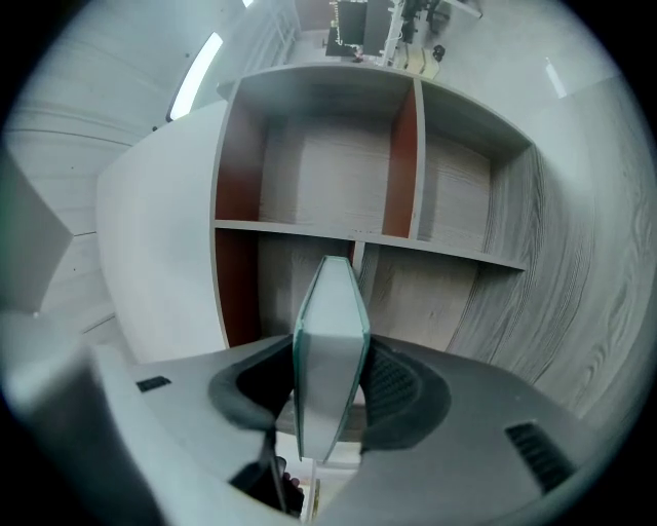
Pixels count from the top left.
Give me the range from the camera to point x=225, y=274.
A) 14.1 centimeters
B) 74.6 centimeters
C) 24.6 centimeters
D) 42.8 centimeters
C
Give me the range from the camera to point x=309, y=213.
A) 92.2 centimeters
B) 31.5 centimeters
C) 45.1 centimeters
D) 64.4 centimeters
B
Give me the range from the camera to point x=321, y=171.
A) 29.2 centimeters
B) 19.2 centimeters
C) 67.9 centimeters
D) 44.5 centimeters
A
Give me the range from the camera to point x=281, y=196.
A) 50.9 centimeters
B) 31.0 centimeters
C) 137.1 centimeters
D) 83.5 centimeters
B
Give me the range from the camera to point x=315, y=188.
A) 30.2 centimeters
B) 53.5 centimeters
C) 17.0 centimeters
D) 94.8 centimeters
A
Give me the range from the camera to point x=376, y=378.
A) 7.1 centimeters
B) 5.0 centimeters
A
